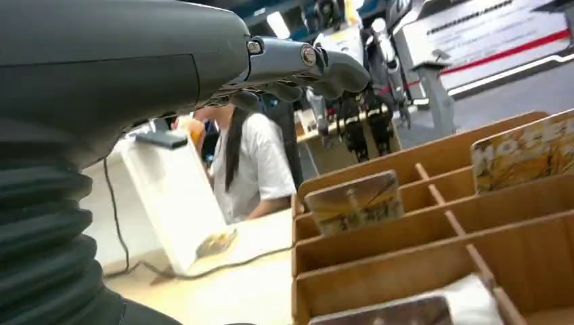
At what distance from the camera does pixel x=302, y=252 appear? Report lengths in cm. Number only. 18.2
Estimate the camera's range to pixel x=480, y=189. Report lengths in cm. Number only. 16.0
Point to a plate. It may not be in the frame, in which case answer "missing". missing
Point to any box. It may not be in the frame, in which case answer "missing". x=433, y=224
